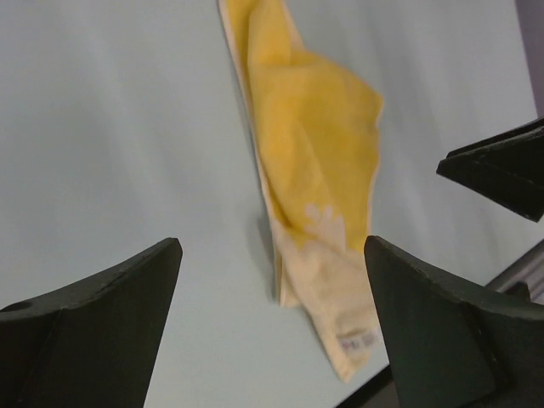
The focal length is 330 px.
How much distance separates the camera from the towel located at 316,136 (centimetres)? The depth at the towel located at 316,136 is 35.1 centimetres.
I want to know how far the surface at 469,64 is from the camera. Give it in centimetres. The estimated depth of the surface at 469,64 from the camera is 47.8 centimetres.
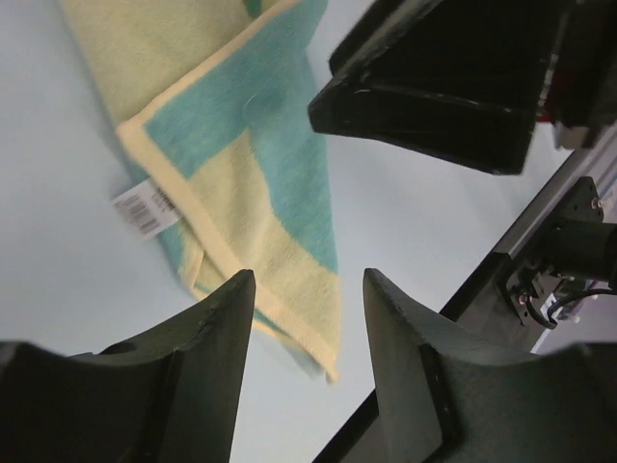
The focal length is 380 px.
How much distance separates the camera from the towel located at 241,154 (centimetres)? The depth at the towel located at 241,154 is 25.0 centimetres.
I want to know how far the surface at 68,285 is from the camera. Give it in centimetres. The estimated depth of the surface at 68,285 from the camera is 21.1 centimetres.
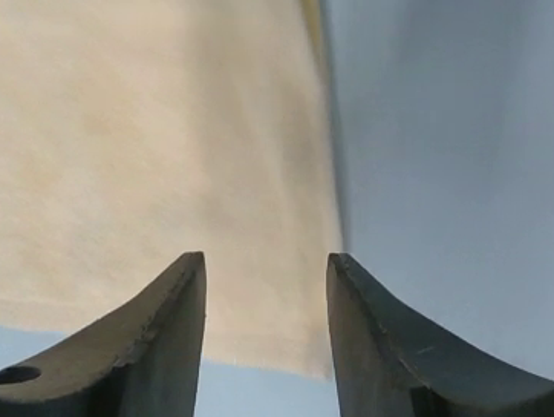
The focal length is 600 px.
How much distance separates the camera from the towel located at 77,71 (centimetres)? The depth at the towel located at 77,71 is 22.9 centimetres.
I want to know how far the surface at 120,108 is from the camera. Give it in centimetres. The estimated depth of the surface at 120,108 from the camera is 22.7 centimetres.
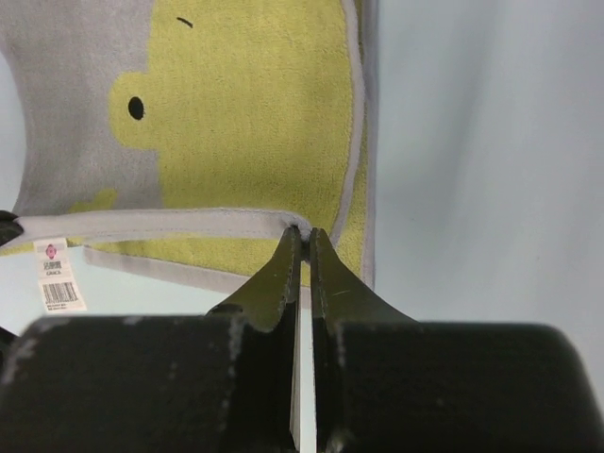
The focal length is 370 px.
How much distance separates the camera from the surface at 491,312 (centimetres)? The depth at the surface at 491,312 is 18.5 centimetres.
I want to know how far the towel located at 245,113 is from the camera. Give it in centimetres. The estimated depth of the towel located at 245,113 from the camera is 22.3 centimetres.
